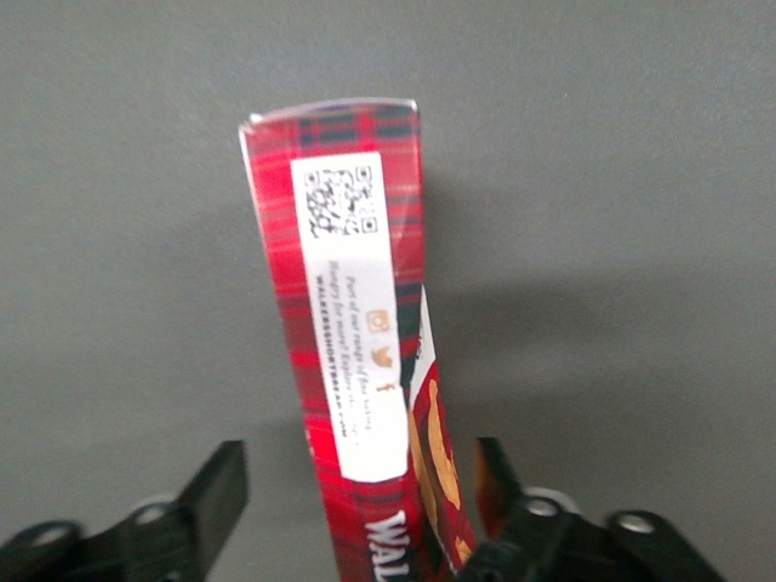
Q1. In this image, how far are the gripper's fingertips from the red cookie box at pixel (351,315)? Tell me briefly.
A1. Close to 7.7 cm.

